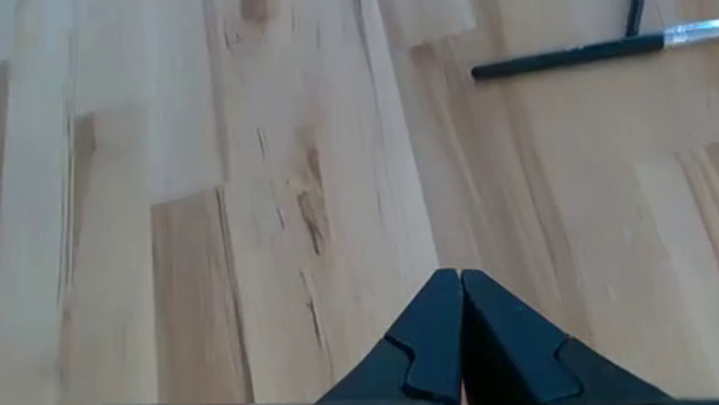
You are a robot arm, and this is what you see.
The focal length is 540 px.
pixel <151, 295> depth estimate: 25.6cm
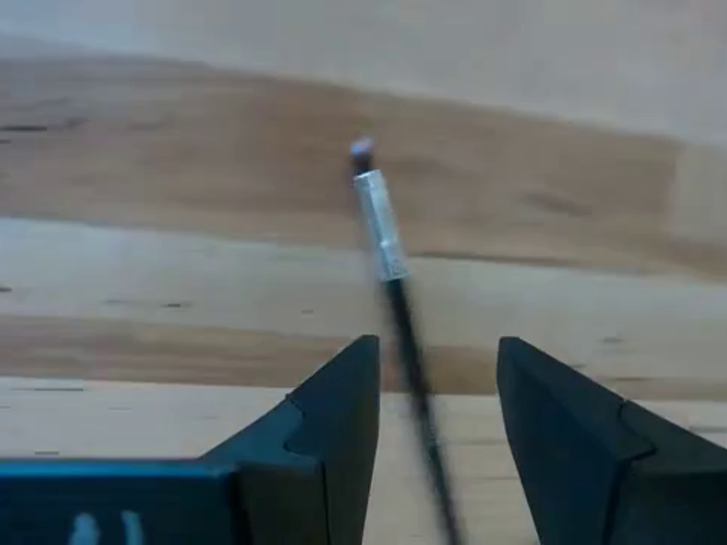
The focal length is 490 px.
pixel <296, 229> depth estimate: 13.9cm
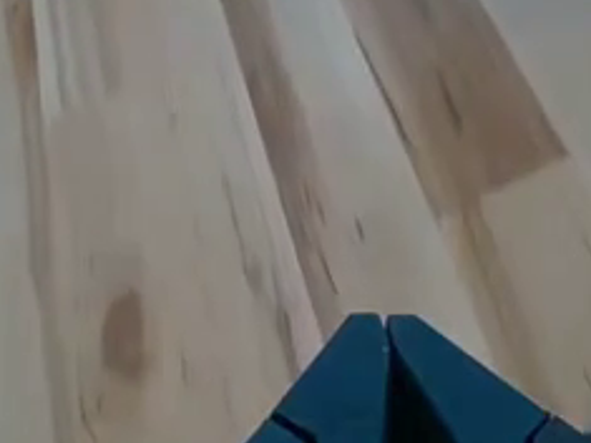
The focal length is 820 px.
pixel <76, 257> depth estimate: 29.2cm
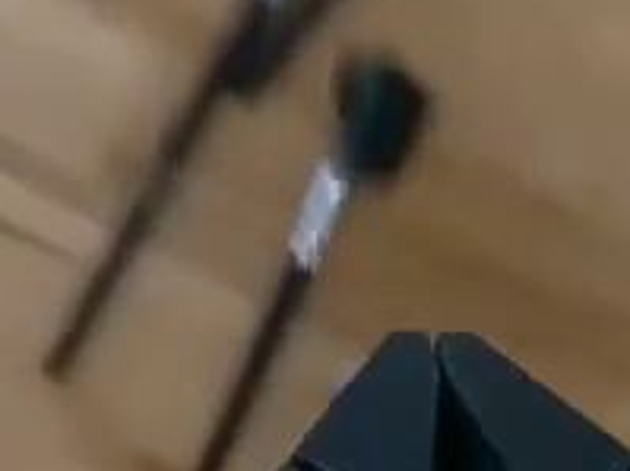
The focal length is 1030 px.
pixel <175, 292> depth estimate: 24.3cm
